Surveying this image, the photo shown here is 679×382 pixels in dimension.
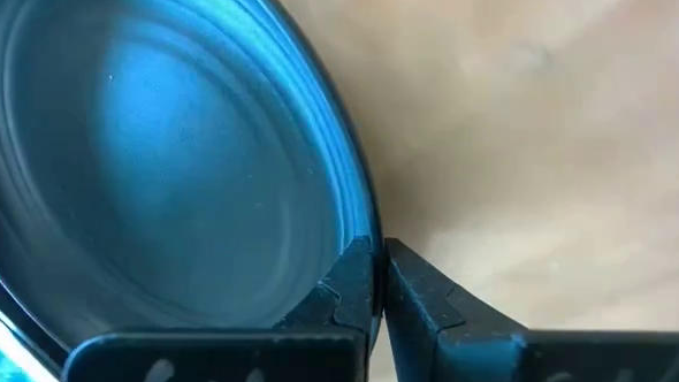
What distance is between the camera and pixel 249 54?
0.352ft

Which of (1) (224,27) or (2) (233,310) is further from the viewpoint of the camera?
(2) (233,310)

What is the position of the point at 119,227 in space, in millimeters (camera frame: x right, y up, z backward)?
(-91, -15, -155)

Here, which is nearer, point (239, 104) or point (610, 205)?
point (610, 205)

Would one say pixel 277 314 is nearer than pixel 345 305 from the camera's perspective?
No

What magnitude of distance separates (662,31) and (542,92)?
0.080 ft

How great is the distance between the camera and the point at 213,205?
0.135 meters

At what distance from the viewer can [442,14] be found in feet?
0.294

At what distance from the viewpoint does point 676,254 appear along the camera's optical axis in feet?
0.304

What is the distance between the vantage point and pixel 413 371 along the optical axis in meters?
0.072

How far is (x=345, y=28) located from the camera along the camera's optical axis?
0.100 metres

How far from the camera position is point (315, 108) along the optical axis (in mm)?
104

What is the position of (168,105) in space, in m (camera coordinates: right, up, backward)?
(-0.057, 0.029, -0.125)

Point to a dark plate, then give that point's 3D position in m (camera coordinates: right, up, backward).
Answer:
(149, 153), at (-0.069, 0.014, -0.136)

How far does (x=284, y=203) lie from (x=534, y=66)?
0.081m

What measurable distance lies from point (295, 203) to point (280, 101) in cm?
3.2

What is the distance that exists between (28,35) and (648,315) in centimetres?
21.7

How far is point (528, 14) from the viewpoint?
0.273 feet
